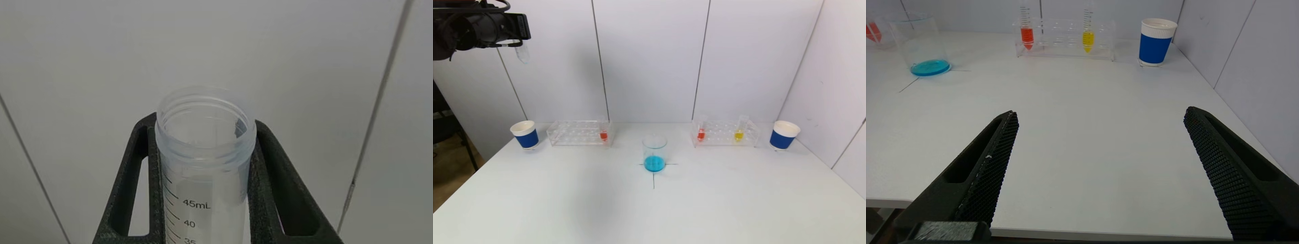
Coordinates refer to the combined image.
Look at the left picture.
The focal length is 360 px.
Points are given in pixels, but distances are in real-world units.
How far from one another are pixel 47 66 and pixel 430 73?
360 millimetres

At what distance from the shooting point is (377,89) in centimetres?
33.6

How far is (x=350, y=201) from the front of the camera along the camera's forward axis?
0.43 m

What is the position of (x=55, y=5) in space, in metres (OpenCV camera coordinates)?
(-0.148, -0.107, 0.316)

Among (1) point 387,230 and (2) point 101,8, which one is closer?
(2) point 101,8

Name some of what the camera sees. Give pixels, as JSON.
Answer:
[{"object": "tube", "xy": [204, 200]}]

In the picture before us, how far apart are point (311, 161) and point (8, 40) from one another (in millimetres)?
344

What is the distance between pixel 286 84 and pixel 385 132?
0.11 meters

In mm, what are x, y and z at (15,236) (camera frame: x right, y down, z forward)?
(-373, 212, 612)

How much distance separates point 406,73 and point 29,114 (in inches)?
15.54

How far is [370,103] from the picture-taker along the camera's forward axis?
1.135 ft

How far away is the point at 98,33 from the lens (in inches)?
12.96

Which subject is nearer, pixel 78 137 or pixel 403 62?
pixel 403 62

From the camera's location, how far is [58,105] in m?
0.39

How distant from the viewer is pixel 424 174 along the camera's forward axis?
39.6 cm

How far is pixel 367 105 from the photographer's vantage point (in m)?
0.35

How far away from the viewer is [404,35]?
304 millimetres

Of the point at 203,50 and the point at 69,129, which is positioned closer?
the point at 203,50
